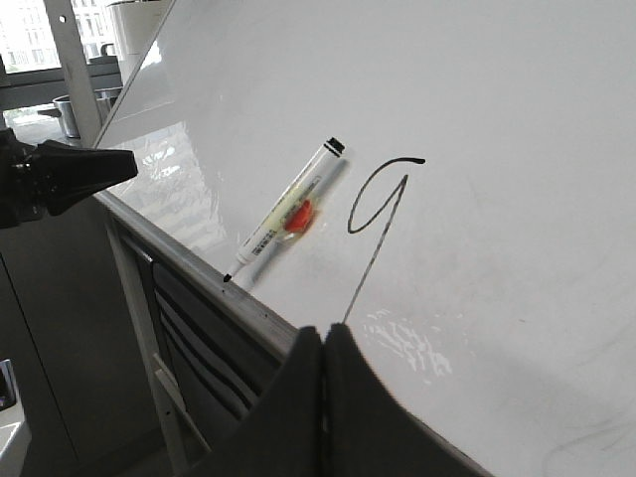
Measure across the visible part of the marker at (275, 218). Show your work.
Physical span: about 15.1 cm
Endpoints: (223, 280), (340, 143)
Span in the image = sqrt((340 - 223)^2 + (280 - 143)^2) = 180 px
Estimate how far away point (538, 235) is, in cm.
24.9
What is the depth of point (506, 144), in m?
0.281
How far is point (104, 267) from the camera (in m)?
1.100
